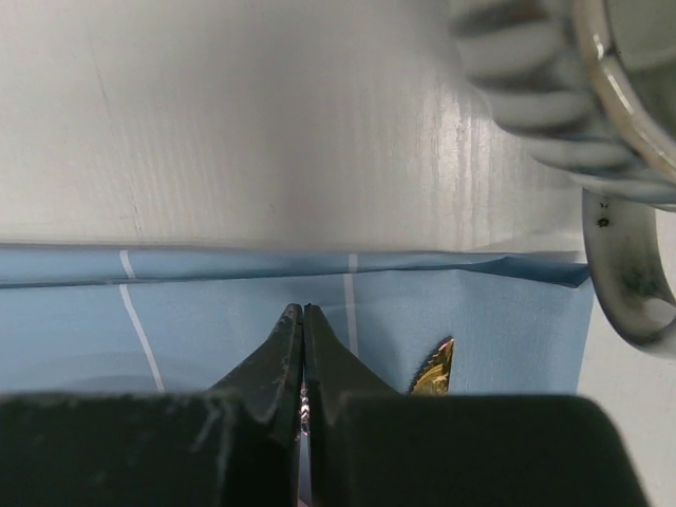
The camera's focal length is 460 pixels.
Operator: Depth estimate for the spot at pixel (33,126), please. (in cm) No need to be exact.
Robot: Close to 14 centimeters.
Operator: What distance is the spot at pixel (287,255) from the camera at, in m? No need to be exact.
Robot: Maybe 0.15 meters.
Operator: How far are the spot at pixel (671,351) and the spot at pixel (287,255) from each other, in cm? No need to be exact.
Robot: Straight line: 10 centimeters.
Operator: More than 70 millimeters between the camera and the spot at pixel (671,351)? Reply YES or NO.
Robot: YES.
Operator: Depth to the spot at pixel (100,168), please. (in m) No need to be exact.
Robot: Somewhere near 0.15 meters.
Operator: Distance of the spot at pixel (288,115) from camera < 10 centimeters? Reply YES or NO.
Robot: NO.
